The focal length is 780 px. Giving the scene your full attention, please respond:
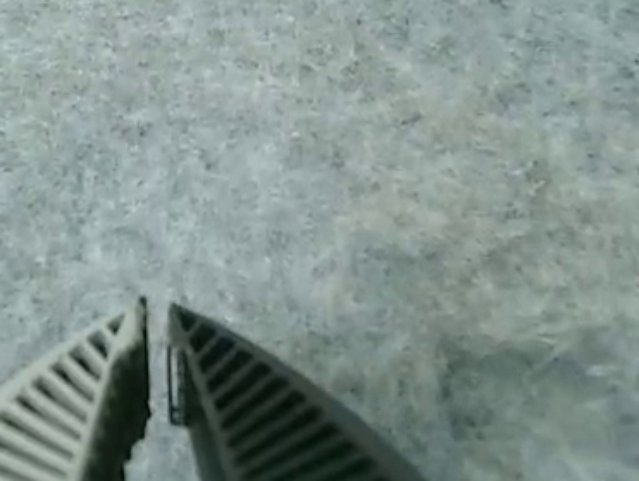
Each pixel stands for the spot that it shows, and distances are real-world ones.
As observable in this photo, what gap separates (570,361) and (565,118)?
69mm

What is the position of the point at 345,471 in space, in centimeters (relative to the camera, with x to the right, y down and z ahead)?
(0.3, 2.6, 8.9)

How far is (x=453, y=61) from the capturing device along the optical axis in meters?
0.217

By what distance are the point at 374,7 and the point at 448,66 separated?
28 millimetres

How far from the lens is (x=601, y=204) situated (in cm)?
19.9

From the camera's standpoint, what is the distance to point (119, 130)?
0.636 ft

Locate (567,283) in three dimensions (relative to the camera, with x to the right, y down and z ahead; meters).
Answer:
(0.056, 0.010, 0.186)

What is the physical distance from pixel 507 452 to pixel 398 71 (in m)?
0.100

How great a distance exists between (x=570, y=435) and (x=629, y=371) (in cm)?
1.9

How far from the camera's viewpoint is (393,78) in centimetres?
21.1

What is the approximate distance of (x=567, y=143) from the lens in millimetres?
207

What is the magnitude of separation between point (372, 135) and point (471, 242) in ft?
0.122

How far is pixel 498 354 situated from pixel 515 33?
0.096 metres

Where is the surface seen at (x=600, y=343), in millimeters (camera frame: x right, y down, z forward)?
(61, 22, 180)

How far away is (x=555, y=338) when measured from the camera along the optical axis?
181 mm

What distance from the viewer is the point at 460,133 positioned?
206mm

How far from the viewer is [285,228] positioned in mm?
187

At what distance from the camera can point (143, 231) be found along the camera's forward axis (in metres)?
0.183
